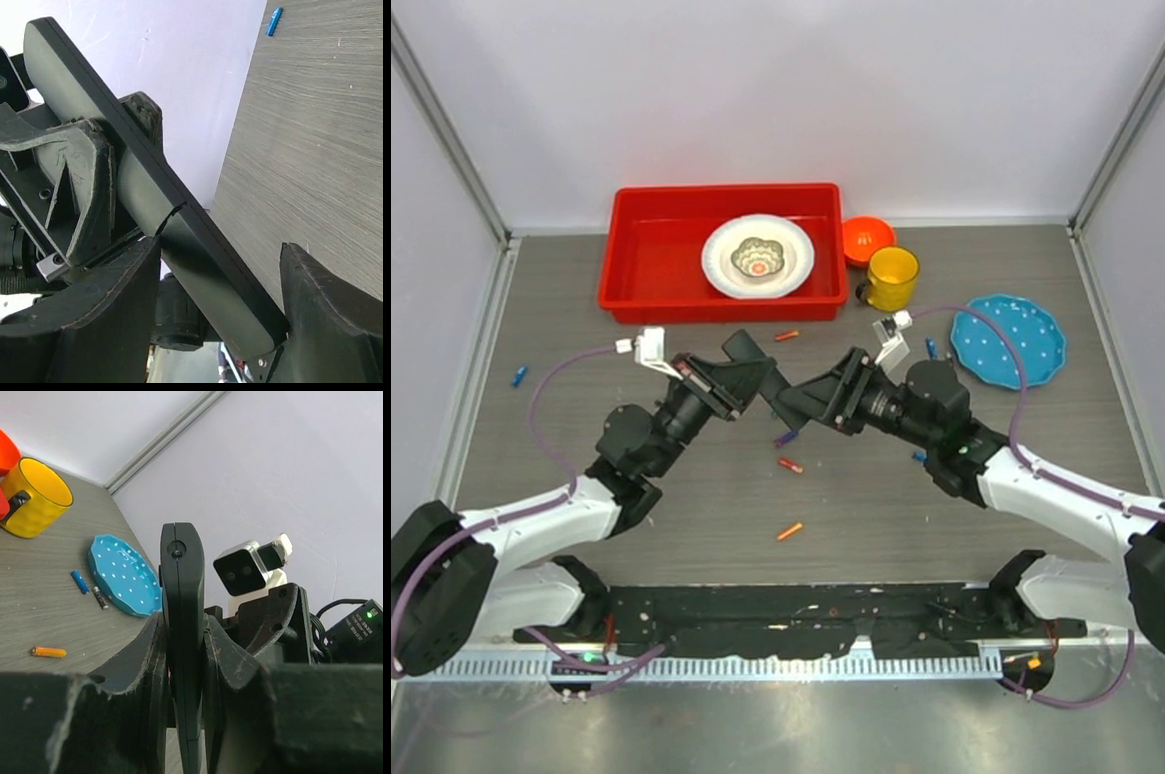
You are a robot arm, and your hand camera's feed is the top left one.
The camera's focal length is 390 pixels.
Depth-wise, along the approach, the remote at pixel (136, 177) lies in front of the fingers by 0.6 inches.
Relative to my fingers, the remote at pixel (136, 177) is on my left.
